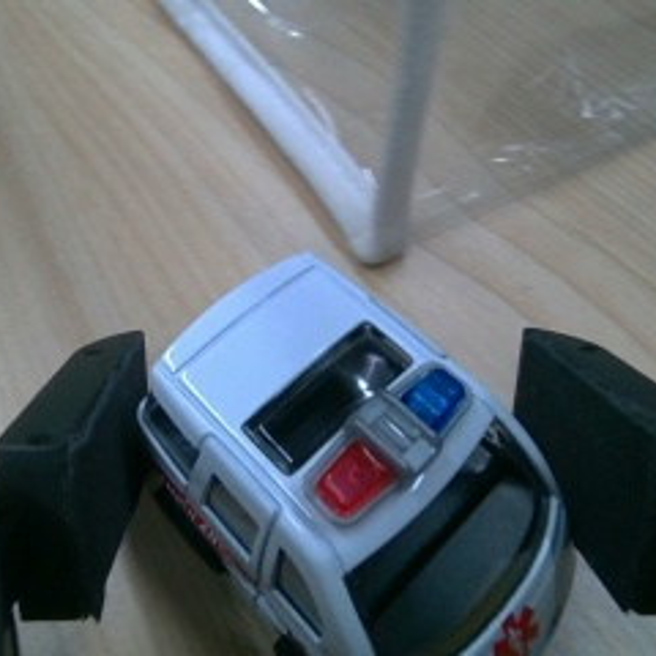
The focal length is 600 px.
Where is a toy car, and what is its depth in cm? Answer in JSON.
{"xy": [359, 482], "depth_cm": 6.7}
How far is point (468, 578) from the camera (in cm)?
6.7
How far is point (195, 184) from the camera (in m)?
0.14
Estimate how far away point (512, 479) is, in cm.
7.2
